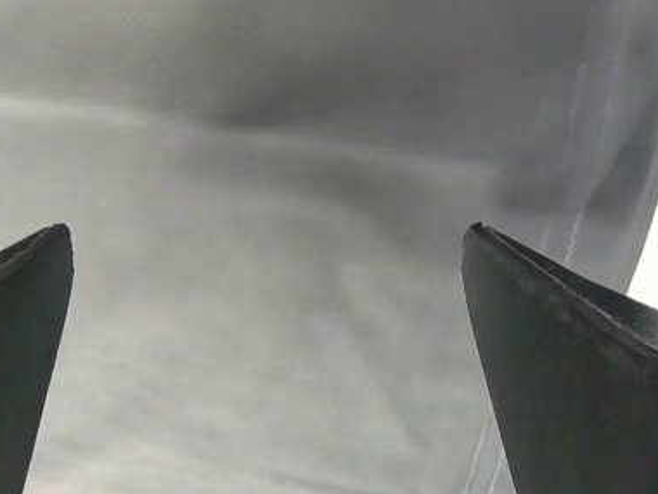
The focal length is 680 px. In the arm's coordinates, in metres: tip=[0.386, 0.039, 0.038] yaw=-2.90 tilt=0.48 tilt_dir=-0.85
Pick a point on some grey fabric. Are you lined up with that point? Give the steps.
Grey fabric: at (267, 11)
Where the gripper would land: (292, 183)
Offset right in the picture ≈ -0.005 m
Offset up in the picture ≈ 0.045 m
Picture right, in the arm's axes = (cos(yaw), sin(yaw)) = (cos(-2.90), sin(-2.90)) = (-0.971, -0.239)
Picture up, in the arm's axes = (-sin(yaw), cos(yaw)) = (0.239, -0.971)
Move = offset right × picture right + offset up × picture up = -0.005 × (-0.971, -0.239) + 0.045 × (0.239, -0.971) = (0.016, -0.042) m
New position = tip + move = (0.386, 0.039) + (0.016, -0.042) = (0.402, -0.003) m
Length of the move = √(0.016² + (-0.042)²) = 0.045 m
Lined up (within 0.02 m)? 0.045 ≥ 0.02, so no
